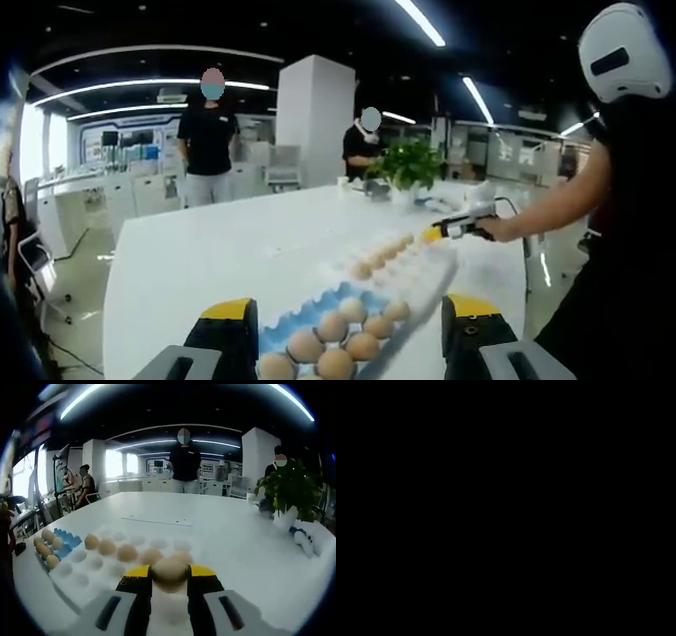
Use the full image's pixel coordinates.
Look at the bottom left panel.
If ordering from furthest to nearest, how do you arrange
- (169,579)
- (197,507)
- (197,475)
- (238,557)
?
(197,475) > (197,507) > (238,557) > (169,579)

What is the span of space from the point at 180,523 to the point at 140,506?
0.929 feet

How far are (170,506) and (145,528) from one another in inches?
10.65

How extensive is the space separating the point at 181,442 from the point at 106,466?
14.751ft

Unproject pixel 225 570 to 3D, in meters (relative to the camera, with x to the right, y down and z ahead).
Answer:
(0.115, 0.116, 0.185)

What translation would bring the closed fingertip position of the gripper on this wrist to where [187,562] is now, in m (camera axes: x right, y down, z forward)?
(0.018, 0.026, 0.040)

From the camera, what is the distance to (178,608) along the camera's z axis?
10.5cm

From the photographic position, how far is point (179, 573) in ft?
0.320

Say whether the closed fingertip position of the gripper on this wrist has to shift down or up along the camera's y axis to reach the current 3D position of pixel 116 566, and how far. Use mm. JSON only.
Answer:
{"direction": "down", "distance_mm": 40}

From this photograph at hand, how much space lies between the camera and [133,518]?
44.6cm

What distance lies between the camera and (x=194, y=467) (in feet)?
4.678

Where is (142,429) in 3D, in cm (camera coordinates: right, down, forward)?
(-96.2, -307.6, 305.7)

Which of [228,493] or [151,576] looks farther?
[228,493]

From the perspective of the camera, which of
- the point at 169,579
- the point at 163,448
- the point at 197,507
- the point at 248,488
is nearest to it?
the point at 169,579

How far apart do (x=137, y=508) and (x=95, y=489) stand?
1746 millimetres

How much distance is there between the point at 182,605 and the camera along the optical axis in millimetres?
109

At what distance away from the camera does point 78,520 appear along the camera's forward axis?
40.1cm

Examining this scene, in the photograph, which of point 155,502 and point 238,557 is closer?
point 238,557

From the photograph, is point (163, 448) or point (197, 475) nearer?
point (197, 475)

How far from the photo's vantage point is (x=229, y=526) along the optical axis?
372 mm

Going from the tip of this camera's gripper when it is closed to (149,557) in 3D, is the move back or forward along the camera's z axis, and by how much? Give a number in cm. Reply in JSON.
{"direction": "forward", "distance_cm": 5.4}

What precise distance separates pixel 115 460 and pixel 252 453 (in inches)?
232.31

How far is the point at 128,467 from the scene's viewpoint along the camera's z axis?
17.916ft

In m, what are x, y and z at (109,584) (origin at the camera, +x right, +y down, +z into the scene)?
(-0.095, 0.112, 0.129)

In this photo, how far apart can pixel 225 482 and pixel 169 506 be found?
252.4 cm

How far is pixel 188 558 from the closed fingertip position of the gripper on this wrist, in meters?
0.052

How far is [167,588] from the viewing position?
0.092 m
